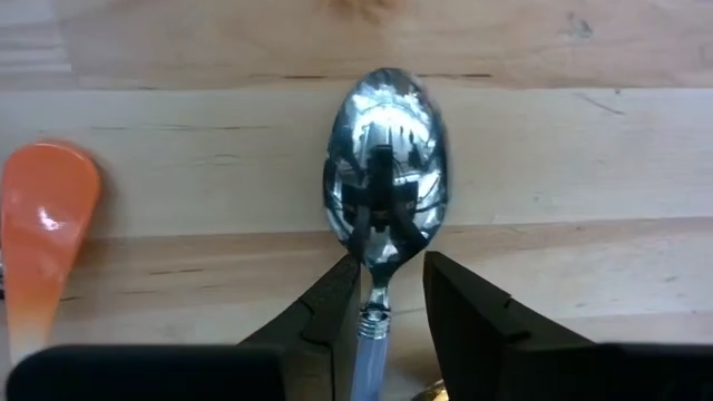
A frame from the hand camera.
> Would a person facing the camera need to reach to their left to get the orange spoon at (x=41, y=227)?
no
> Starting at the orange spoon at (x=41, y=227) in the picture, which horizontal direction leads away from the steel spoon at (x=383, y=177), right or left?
left
